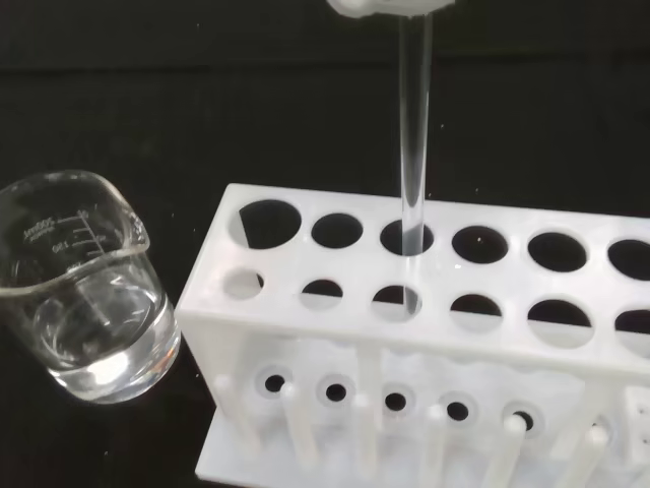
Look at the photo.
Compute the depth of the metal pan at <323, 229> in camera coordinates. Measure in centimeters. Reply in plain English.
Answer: I can't answer that: there isn't a metal pan in the photo.
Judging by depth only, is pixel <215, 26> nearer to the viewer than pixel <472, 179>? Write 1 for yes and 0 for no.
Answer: 0
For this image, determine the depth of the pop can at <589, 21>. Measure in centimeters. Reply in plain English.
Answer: I can't tell, because I don't see any pop can.
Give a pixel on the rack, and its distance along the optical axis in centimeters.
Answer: <405, 334>, 22.0 cm
